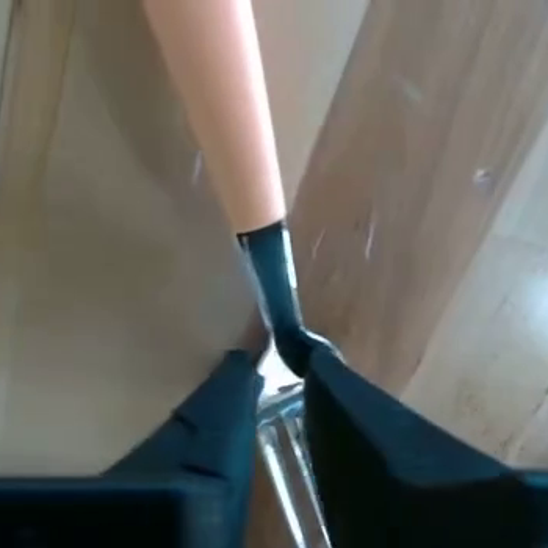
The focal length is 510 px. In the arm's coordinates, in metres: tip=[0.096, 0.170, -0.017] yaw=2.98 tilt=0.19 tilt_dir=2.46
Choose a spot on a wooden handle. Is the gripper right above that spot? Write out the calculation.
Wooden handle: pixel (204, 28)
Going straight down, the gripper lands at: (283, 371)
Offset right in the image: about -0.017 m
Offset up in the image: about 0.066 m
Image right, in the arm's axes = (cos(yaw), sin(yaw)) = (cos(2.98), sin(2.98)) = (-0.987, 0.161)
Image up, in the arm's axes = (-sin(yaw), cos(yaw)) = (-0.161, -0.987)
Move = offset right * image right + offset up * image up = -0.017 * (-0.987, 0.161) + 0.066 * (-0.161, -0.987) = (0.006, -0.068) m
Target = tip + move = (0.096, 0.170) + (0.006, -0.068) = (0.102, 0.102) m
Length of the move = sqrt(0.006^2 + (-0.068)^2) = 0.068 m
Lined up (within 0.02 m)? 0.068 >= 0.02, so no
